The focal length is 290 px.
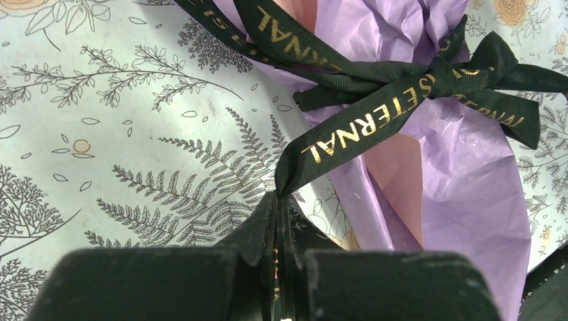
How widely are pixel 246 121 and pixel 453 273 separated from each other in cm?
16.0

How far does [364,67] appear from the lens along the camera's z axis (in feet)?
0.436

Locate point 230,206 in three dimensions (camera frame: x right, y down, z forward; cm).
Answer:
(-3.3, 2.6, 17.6)

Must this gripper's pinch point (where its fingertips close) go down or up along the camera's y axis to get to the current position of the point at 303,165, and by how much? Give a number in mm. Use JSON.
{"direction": "up", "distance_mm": 18}

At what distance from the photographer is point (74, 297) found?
30mm

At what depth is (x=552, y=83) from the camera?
0.168 metres

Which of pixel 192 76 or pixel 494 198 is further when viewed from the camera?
pixel 494 198

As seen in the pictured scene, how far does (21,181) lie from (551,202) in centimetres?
41.0

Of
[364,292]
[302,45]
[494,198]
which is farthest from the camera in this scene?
[494,198]

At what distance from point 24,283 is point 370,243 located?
0.626ft

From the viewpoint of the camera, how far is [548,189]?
27.1 cm

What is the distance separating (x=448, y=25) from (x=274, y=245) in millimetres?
172

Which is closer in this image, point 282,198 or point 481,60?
point 282,198

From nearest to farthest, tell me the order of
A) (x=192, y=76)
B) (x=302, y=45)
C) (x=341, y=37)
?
(x=302, y=45) → (x=341, y=37) → (x=192, y=76)

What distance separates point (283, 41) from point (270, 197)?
70 millimetres

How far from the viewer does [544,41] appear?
274mm

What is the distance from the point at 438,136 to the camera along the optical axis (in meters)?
0.197

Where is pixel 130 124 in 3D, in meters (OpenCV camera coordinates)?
(-0.087, -0.022, 0.160)

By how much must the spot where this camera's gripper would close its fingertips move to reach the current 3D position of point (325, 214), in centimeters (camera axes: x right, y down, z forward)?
(2.9, 1.6, 4.7)

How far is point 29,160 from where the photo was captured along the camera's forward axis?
14.5 cm

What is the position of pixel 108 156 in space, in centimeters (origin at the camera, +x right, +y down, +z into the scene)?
(-9.7, -0.4, 15.6)

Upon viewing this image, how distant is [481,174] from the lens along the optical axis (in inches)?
7.98

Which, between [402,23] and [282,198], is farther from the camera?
[402,23]

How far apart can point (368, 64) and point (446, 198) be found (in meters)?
0.123

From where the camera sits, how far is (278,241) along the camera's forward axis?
0.085 m

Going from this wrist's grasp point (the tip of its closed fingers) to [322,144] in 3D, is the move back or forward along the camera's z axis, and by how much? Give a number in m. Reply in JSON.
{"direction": "back", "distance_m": 0.026}

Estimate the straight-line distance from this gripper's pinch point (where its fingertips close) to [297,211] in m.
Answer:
0.038
